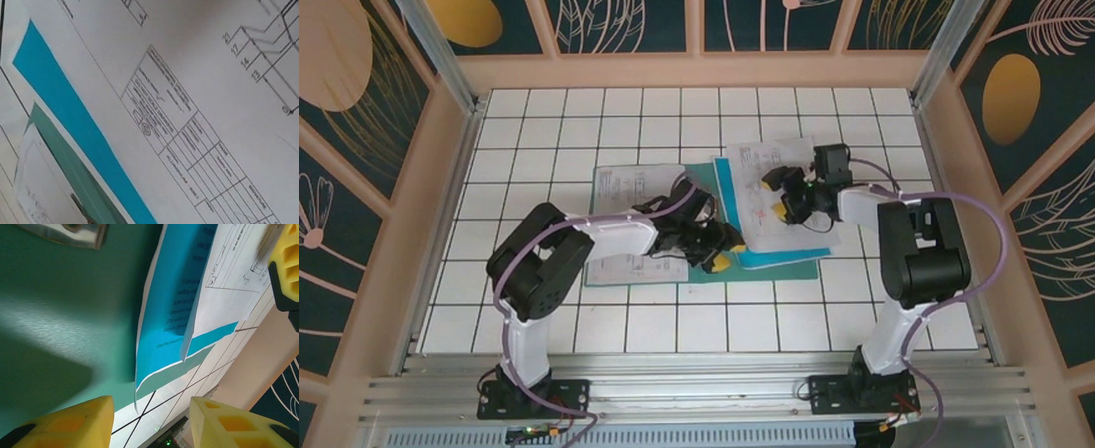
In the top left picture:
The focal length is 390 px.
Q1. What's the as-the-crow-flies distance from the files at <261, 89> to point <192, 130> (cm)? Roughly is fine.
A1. Roughly 4 cm.

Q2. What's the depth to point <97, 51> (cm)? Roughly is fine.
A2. That's 17 cm.

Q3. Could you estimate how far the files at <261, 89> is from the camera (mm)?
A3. It's 104 mm away.

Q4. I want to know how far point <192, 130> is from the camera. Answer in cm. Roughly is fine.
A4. Roughly 13 cm from the viewpoint.

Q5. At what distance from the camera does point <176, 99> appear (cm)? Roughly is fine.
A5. Point <176, 99> sits about 14 cm away.

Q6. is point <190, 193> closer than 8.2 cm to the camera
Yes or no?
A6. no

